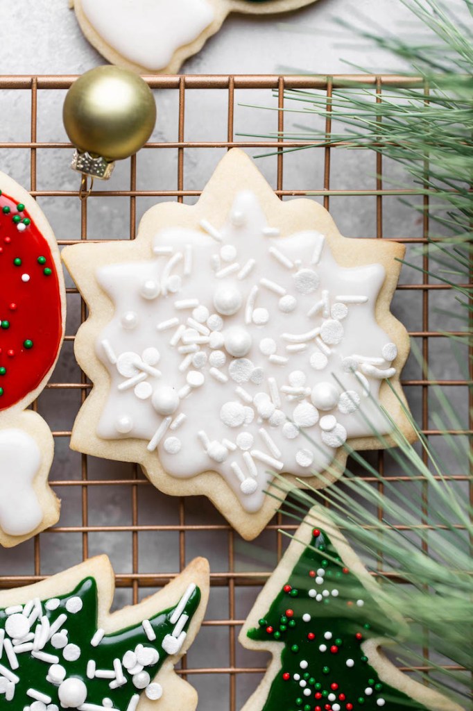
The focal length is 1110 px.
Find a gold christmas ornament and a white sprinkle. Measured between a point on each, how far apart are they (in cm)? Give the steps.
Gold christmas ornament: pixel (108, 119), depth ≈ 25.6 cm
White sprinkle: pixel (168, 271), depth ≈ 27.2 cm
Gap across the image ≈ 3.6 cm
Depth gap = 27.2 - 25.6 = 1.6 cm
Straight-line distance = √(gap across the image² + depth gap²) = √(3.6² + 1.6²) = 3.9 cm
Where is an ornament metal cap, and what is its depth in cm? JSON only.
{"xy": [91, 165], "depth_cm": 26.6}
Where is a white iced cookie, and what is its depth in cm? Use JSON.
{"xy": [236, 346], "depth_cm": 27.1}
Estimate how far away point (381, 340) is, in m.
0.277
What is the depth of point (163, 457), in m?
0.274
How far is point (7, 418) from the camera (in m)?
0.275
